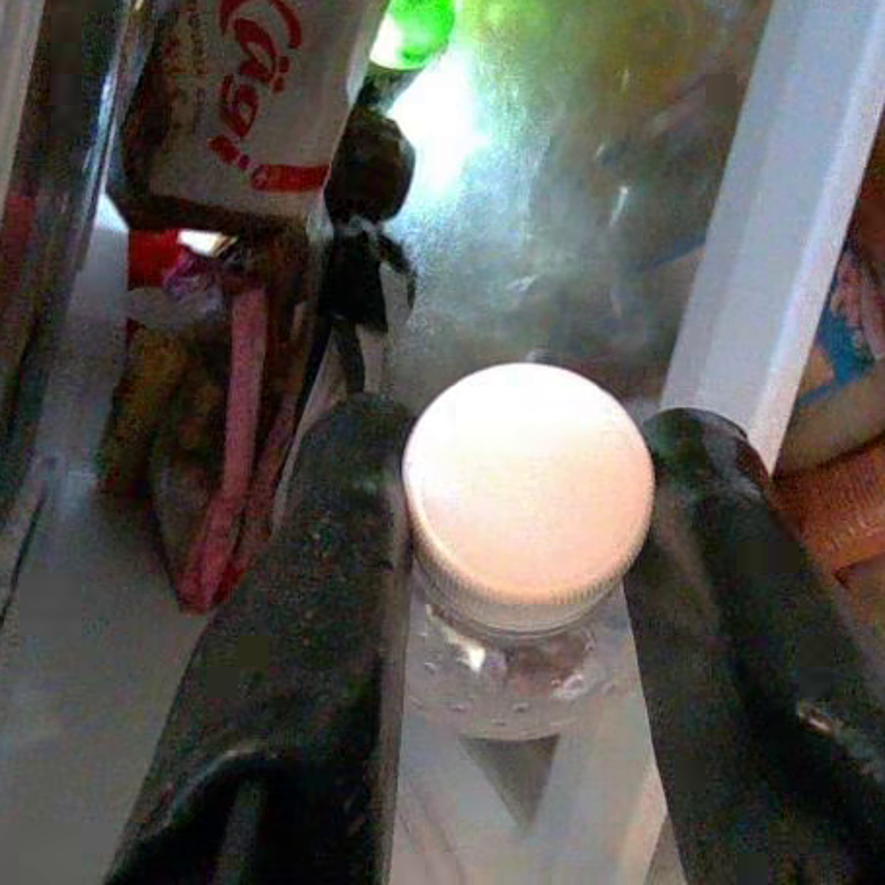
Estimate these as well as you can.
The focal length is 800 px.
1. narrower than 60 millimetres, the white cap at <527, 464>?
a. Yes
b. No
a. Yes
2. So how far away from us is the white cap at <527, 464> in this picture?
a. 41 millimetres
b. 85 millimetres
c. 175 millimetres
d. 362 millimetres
b. 85 millimetres
